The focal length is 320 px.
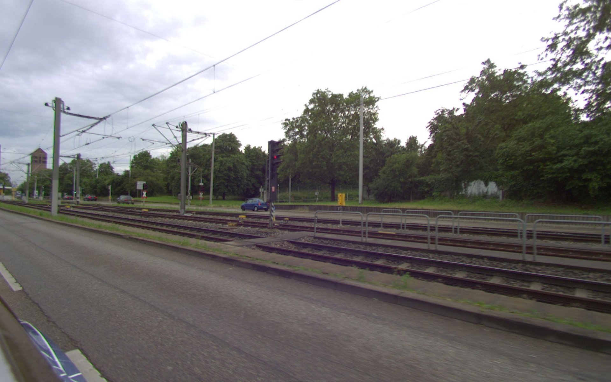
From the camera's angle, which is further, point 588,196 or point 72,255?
point 588,196

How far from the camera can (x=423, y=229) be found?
14.5 m

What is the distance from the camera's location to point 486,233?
12.8m

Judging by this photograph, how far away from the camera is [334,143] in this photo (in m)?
41.1

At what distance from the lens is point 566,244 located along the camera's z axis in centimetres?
1001

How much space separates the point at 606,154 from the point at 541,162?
3.10m

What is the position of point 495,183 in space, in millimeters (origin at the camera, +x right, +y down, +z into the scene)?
(15745, -483, 25646)

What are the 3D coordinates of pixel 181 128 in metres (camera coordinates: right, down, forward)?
(-10.45, -5.27, 27.81)

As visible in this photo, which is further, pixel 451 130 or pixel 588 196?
pixel 451 130

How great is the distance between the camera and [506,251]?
28.2ft

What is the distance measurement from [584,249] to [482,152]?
19.7 metres

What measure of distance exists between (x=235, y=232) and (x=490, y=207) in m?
18.8

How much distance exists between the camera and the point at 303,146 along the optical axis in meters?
41.1

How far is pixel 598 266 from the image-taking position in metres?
6.47

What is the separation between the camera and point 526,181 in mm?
21966

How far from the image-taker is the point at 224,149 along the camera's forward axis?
234ft

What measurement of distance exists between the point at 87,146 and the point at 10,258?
72.3ft

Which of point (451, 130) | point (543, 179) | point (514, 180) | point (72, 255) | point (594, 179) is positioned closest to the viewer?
point (72, 255)

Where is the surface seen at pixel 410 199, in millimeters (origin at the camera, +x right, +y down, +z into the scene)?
(11533, 1013, 33422)

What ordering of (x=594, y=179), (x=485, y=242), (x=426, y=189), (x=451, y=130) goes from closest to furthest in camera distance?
(x=485, y=242)
(x=594, y=179)
(x=451, y=130)
(x=426, y=189)

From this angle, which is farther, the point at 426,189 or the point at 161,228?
the point at 426,189

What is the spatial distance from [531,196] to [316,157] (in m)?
22.3

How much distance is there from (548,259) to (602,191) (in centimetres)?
1759
